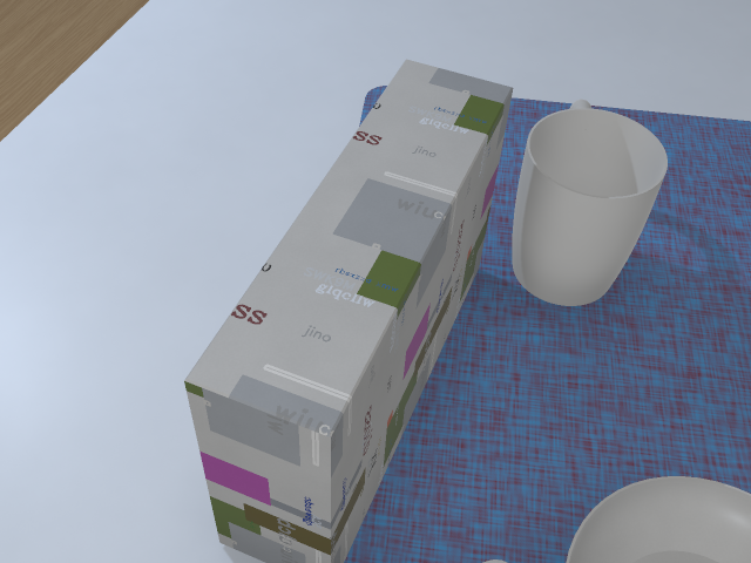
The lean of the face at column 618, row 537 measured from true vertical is 53 deg.
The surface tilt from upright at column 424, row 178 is 90 deg.
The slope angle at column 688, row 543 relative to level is 30 deg.
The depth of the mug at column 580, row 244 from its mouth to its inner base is 80 millimetres.
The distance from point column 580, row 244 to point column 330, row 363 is 196 millimetres.
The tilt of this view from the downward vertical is 42 deg.
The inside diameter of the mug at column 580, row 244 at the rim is 69 millimetres.
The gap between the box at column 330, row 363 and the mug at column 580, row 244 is 14 millimetres.
